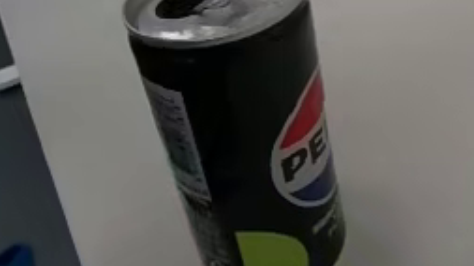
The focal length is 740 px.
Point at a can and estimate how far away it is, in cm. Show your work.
Location: (237, 126)
Endpoints: (164, 145), (324, 106)
Size in pixels = √((324 − 164)² + (145 − 106)²) = 165 px
Physical size ≈ 4.8 cm
Depth = focal length × physical size / size in pixels = 740 × 4.8 / 165 = 21.5 cm
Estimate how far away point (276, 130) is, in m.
0.20
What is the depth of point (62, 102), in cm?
35.5
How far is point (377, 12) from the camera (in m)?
0.39
